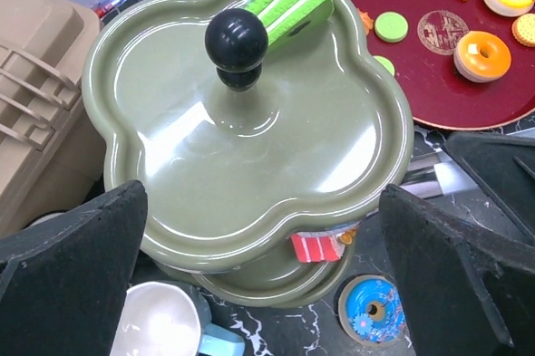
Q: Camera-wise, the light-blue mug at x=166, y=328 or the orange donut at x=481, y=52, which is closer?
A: The light-blue mug is the nearer one.
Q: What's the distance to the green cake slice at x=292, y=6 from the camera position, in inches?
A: That's 8.8 inches.
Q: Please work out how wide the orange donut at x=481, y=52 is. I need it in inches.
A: Looks like 2.8 inches.
